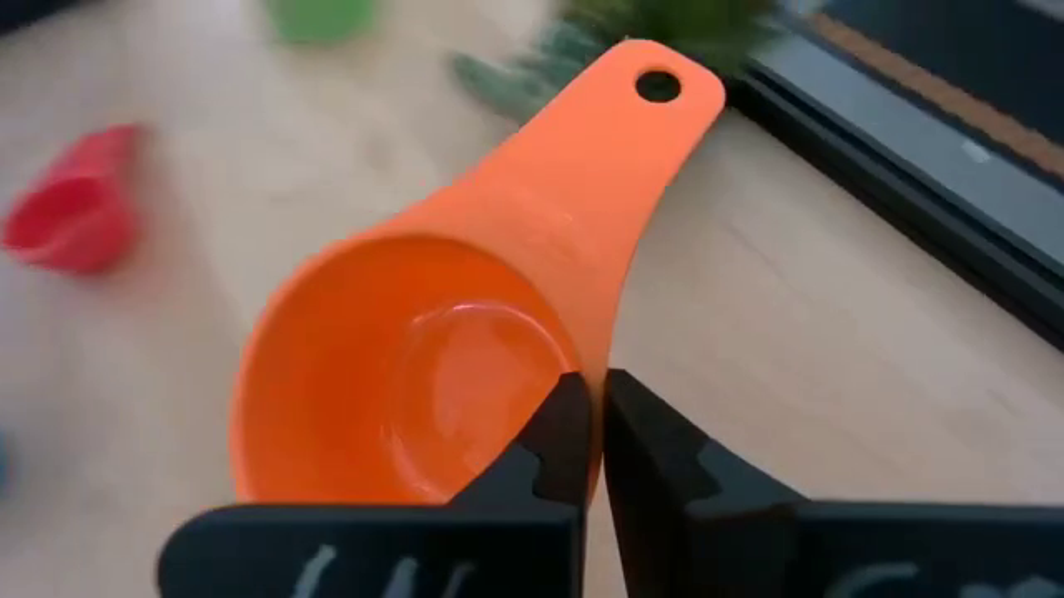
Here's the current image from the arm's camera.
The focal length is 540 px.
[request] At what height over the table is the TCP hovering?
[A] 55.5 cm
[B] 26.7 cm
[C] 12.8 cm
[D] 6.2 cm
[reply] [C] 12.8 cm
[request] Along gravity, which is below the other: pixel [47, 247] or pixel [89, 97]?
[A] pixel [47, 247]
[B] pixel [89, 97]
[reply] [B] pixel [89, 97]
